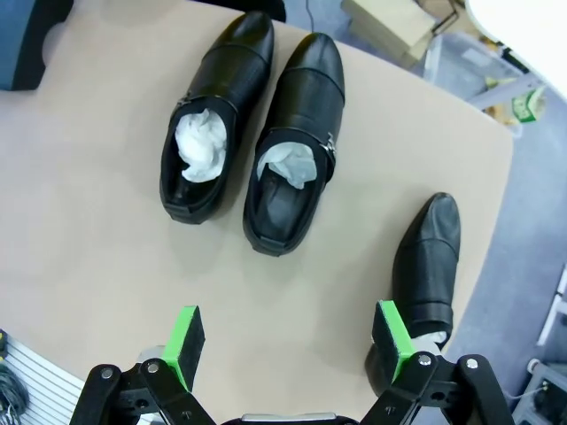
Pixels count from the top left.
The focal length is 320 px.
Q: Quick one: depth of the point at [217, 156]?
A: roughly 33.6 centimeters
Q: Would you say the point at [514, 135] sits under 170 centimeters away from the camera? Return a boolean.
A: true
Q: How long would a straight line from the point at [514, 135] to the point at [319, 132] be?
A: roughly 139.0 centimeters
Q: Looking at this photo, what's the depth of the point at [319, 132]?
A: roughly 30.6 centimeters
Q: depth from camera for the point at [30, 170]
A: roughly 37.1 centimeters
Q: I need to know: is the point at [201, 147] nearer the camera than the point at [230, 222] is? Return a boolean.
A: true
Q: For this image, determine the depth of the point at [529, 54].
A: roughly 40.0 centimeters
